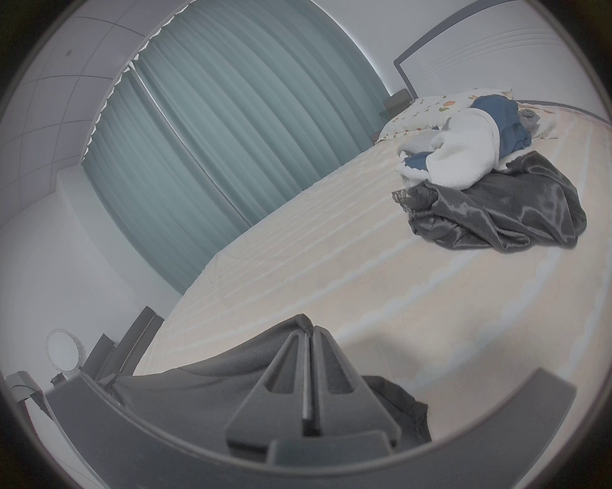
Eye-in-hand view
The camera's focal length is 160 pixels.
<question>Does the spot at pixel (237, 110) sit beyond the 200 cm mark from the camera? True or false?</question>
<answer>false</answer>
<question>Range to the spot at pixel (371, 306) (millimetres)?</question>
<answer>174 mm</answer>
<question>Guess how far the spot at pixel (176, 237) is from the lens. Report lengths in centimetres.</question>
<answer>159.3 cm</answer>
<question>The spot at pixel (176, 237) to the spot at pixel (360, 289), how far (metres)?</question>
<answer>2.086 m</answer>
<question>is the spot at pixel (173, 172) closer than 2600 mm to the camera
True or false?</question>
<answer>true</answer>
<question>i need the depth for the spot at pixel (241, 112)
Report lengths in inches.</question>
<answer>41.9 in</answer>
